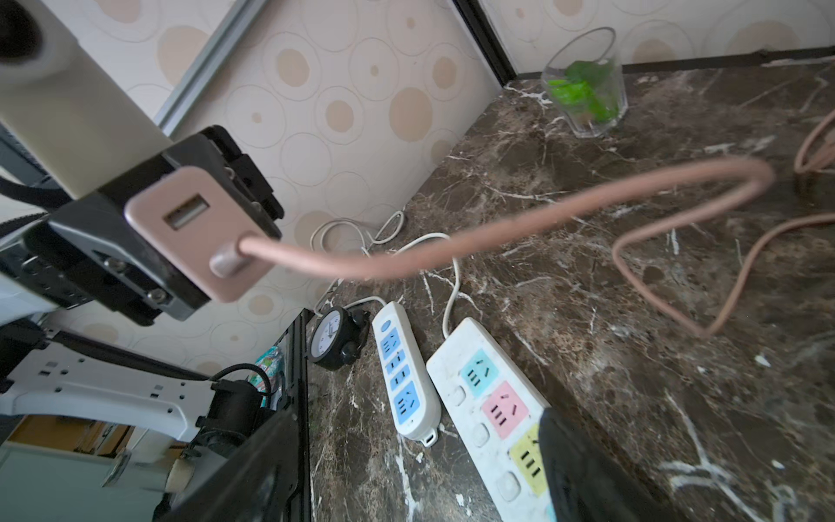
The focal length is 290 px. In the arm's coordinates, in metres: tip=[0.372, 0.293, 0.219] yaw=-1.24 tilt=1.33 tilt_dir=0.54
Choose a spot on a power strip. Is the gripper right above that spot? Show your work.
Power strip: pixel (494, 403)
Going straight down, the gripper lands at: (606, 508)
Error right in the image ≈ -0.056 m
Error up in the image ≈ 0.072 m
Image right, in the arm's axes = (cos(yaw), sin(yaw)) = (cos(-1.24), sin(-1.24)) = (0.325, -0.946)
Image up, in the arm's axes = (-sin(yaw), cos(yaw)) = (0.946, 0.325)
Move = error right * image right + error up * image up = -0.056 * (0.325, -0.946) + 0.072 * (0.946, 0.325) = (0.050, 0.076) m
Goal = tip + move = (0.372, 0.293) + (0.050, 0.076) = (0.422, 0.369) m
Length of the move = sqrt(0.050^2 + 0.076^2) = 0.091 m
Lined up (within 0.02 m)? 0.091 >= 0.02, so no
